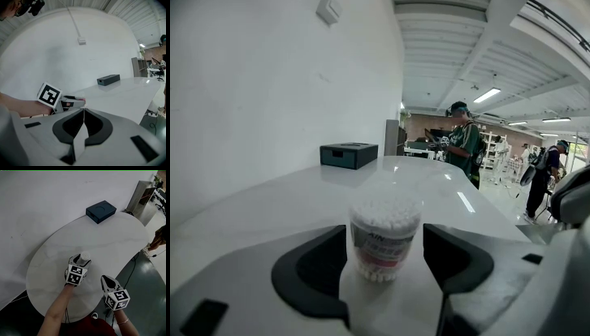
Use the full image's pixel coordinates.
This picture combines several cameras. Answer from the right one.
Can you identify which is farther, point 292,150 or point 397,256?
point 292,150

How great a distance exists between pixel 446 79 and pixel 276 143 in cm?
375.3

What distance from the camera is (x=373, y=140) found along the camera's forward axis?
95.6cm

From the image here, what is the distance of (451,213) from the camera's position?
0.197 metres

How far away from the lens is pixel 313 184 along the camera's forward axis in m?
0.272

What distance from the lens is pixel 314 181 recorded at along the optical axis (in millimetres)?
289

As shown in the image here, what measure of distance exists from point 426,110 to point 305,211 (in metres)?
4.424

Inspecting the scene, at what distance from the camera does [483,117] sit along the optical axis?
3.378 m

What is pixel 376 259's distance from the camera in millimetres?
76

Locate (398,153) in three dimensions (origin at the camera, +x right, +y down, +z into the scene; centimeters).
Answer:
(22.5, -17.2, 145.9)

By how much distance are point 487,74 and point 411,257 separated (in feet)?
11.775

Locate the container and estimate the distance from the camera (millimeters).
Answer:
(383, 234), 69 millimeters

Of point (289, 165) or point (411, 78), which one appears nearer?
point (289, 165)

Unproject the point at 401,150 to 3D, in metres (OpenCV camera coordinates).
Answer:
(0.287, -0.239, 1.641)

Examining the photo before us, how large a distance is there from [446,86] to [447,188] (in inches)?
155.74

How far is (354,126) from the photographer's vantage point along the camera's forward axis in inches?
25.35

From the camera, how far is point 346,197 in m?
0.232
